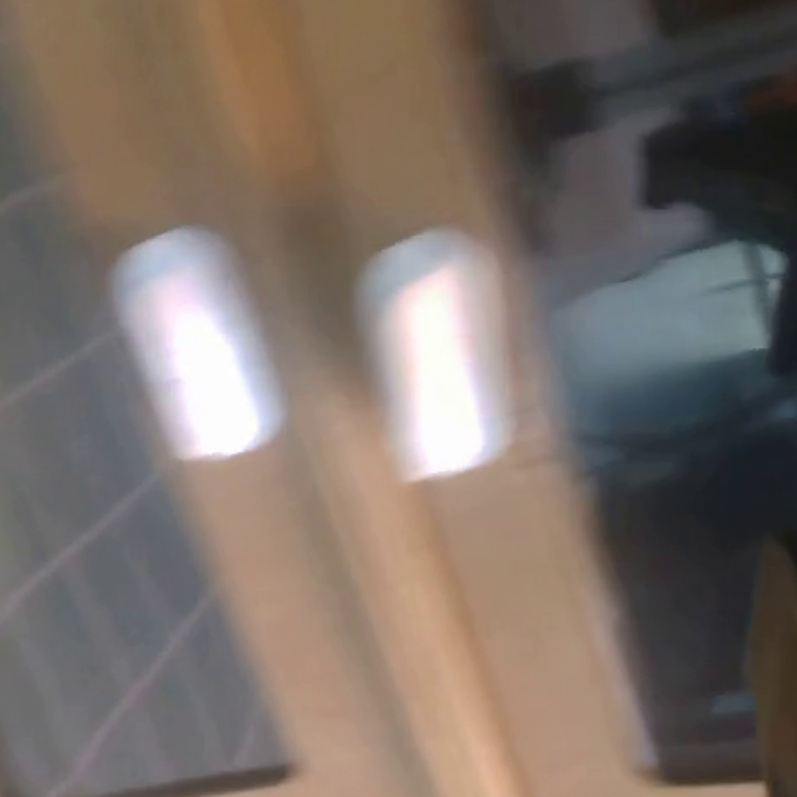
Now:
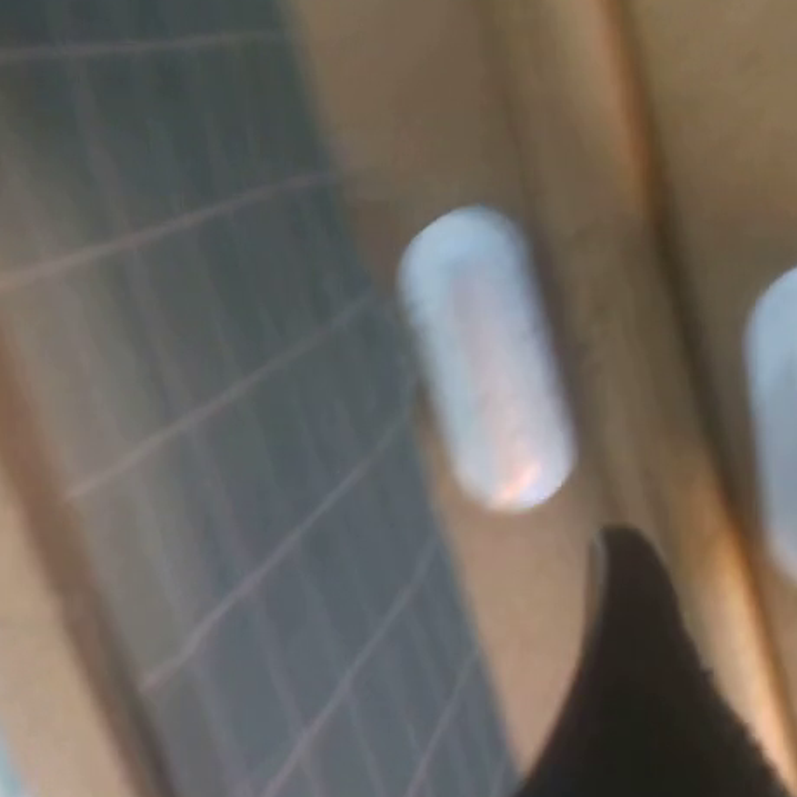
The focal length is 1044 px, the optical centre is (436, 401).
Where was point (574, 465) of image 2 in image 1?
[261, 425]
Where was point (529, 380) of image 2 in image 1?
[218, 362]
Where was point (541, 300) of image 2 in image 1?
[221, 301]
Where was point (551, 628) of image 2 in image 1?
[261, 552]
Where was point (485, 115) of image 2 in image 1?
[161, 163]
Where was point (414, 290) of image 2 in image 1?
[123, 297]
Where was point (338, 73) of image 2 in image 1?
[46, 131]
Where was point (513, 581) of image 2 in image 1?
[228, 518]
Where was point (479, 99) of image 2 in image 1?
[154, 151]
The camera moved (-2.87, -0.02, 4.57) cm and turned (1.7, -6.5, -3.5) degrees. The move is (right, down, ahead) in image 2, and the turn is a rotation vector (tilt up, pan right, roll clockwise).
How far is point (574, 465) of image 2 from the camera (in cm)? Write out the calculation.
In image 1: (261, 425)
Lens distortion: small
With the camera's turn undone = (261, 425) rotated by (-1.7, 6.5, 3.5) degrees = (379, 449)
Shift in x = 379 - 574 = -195 px
Pixels from centre = 379 - 436 = -57 px
Depth = (focal length * move right - pixels from centre * move ahead) / shift = (1044 * (-2.87) - (-57) * 4.57) / (-195) = (-2996.28 - (-260.49)) / (-195) = -2735.79 / (-195) = 14.0 cm
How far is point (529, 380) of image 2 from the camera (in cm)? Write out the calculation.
In image 1: (218, 362)
Lens distortion: small
With the camera's turn undone = (218, 362) rotated by (-1.7, 6.5, 3.5) degrees = (341, 384)
Shift in x = 341 - 529 = -188 px
Pixels from centre = 341 - 436 = -95 px
Depth = (focal length * move right - pixels from centre * move ahead) / shift = (1044 * (-2.87) - (-95) * 4.57) / (-188) = (-2996.28 - (-434.15)) / (-188) = -2562.13 / (-188) = 13.6 cm
